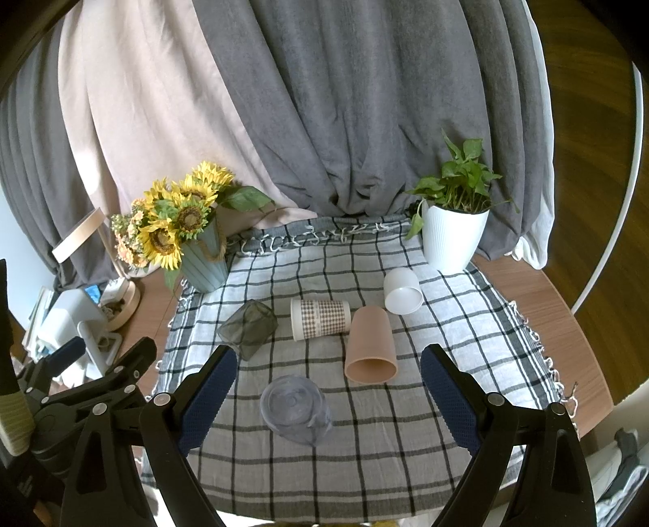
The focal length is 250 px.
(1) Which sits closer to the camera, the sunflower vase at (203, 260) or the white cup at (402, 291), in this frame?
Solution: The white cup.
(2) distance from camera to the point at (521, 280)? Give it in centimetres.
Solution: 42.4 cm.
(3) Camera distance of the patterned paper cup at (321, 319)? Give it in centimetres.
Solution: 37.2 cm.
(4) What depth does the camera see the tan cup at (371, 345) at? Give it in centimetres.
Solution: 31.2 cm.
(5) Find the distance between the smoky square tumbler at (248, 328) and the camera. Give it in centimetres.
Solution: 40.8 cm.
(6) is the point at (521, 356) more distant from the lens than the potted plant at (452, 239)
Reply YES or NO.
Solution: NO.
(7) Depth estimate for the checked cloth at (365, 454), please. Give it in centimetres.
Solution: 25.8 cm.
